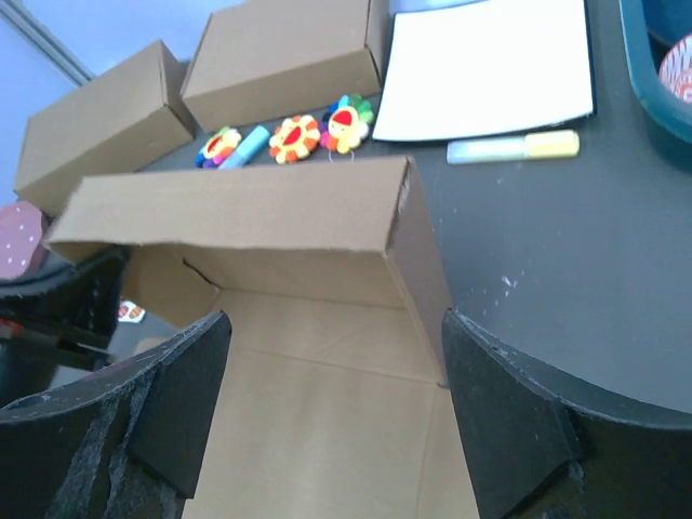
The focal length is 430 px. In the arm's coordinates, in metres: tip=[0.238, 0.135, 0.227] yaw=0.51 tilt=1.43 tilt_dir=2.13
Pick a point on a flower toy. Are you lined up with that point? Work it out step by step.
Flower toy: at (294, 140)
Going straight down, the gripper lands at: (437, 427)
Gap right in the image: about -0.126 m
Gap up in the image: about 0.325 m
Image right, in the arm's axes = (cos(yaw), sin(yaw)) = (cos(0.51), sin(0.51)) = (0.873, 0.488)
Image up, in the arm's axes = (-sin(yaw), cos(yaw)) = (-0.488, 0.873)
Move = gap right * image right + gap up * image up = -0.126 * (0.873, 0.488) + 0.325 * (-0.488, 0.873) = (-0.269, 0.222) m
Goal = tip + move = (0.238, 0.135) + (-0.269, 0.222) = (-0.031, 0.357) m
Distance to move = sqrt((-0.269)^2 + 0.222^2) = 0.349 m
Lined up (within 0.02 m)? 0.349 >= 0.02, so no
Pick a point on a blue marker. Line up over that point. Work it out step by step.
Blue marker: at (255, 141)
Going straight down, the gripper lands at: (437, 427)
Gap right in the image: about -0.182 m
Gap up in the image: about 0.346 m
Image right, in the arm's axes = (cos(yaw), sin(yaw)) = (cos(0.51), sin(0.51)) = (0.873, 0.488)
Image up, in the arm's axes = (-sin(yaw), cos(yaw)) = (-0.488, 0.873)
Move = gap right * image right + gap up * image up = -0.182 * (0.873, 0.488) + 0.346 * (-0.488, 0.873) = (-0.328, 0.213) m
Goal = tip + move = (0.238, 0.135) + (-0.328, 0.213) = (-0.090, 0.348) m
Distance to move = sqrt((-0.328)^2 + 0.213^2) = 0.391 m
Lined up before the move (within 0.02 m)? 0.391 >= 0.02, so no
